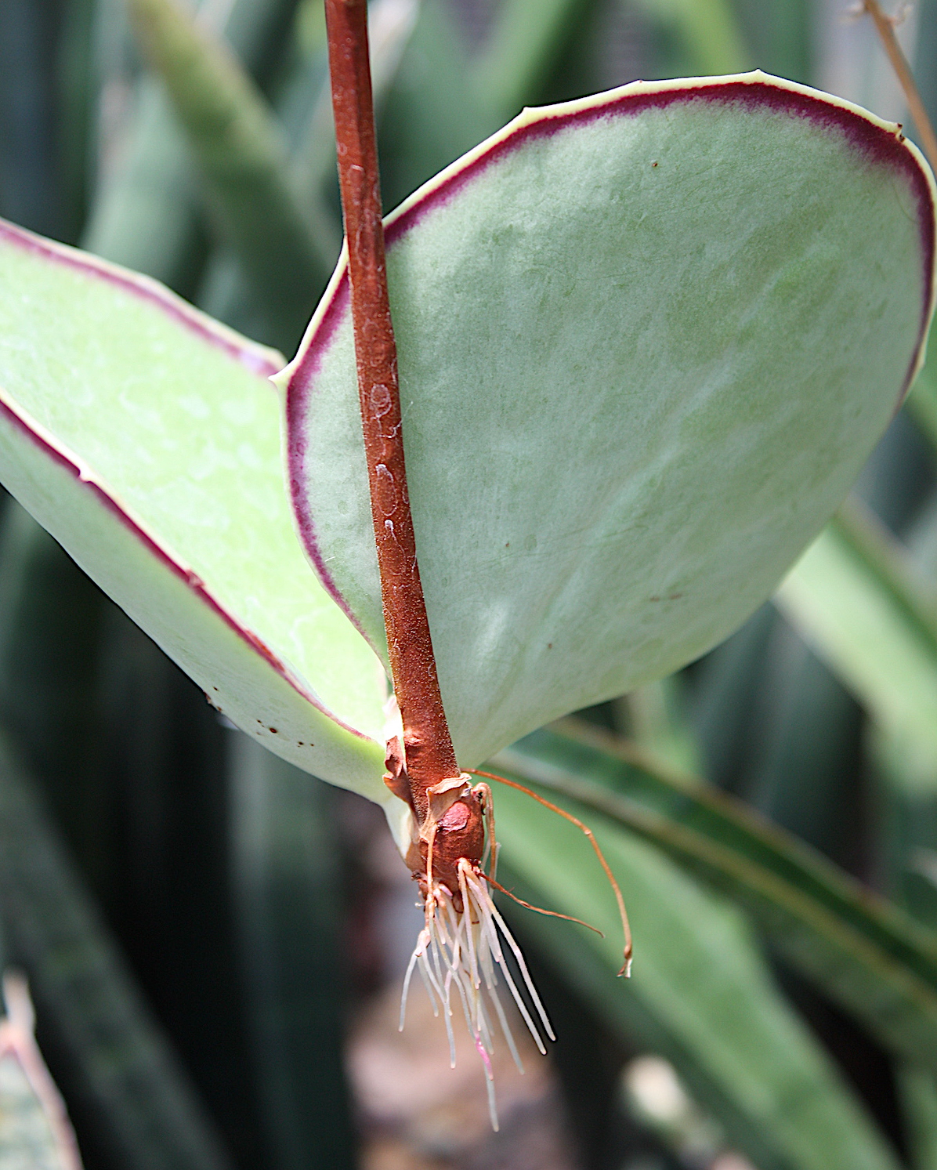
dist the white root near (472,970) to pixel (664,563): 4.1cm
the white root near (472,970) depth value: 15.0cm
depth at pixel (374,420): 13.5cm
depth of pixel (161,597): 13.7cm
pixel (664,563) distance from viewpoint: 15.4cm
